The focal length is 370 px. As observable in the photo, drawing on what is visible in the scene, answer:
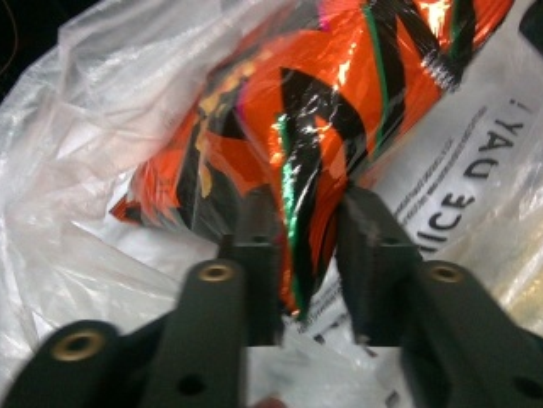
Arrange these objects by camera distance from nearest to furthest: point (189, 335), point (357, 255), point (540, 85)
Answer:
point (189, 335), point (357, 255), point (540, 85)

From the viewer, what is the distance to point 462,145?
21.2cm

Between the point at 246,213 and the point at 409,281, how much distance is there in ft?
0.134

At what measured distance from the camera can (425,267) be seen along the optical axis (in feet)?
0.239

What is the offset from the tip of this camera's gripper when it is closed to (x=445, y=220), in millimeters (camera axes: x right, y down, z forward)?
(81, 6, 81)

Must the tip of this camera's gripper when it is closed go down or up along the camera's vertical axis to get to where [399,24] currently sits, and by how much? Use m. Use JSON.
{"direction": "up", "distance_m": 0.051}

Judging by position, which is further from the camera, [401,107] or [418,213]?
[418,213]

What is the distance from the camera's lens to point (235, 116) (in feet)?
0.368

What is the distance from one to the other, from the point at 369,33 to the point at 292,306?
7.6 cm

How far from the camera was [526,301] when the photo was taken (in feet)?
0.516

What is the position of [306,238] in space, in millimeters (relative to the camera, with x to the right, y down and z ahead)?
(9, 9, 96)

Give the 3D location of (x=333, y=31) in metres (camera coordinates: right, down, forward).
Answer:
(0.017, -0.047, 0.101)

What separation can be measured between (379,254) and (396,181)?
147 millimetres

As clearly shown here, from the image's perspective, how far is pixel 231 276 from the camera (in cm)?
7.2

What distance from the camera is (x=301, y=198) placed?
9.5 cm

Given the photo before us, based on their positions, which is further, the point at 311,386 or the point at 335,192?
the point at 311,386

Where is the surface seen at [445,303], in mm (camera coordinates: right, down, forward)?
(30, 17, 63)

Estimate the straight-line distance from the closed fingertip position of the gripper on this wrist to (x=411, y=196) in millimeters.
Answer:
114

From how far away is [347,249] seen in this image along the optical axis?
3.66 inches

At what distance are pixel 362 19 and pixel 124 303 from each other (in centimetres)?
19.3

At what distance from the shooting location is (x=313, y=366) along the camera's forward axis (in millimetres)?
172

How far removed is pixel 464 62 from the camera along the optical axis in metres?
0.106

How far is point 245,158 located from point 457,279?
7.1 centimetres

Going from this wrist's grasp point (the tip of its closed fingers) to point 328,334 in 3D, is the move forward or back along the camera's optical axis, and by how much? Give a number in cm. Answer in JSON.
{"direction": "forward", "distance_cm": 6.6}

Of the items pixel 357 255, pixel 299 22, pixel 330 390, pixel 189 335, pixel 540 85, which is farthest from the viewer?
pixel 540 85

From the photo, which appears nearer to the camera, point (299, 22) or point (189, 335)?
point (189, 335)
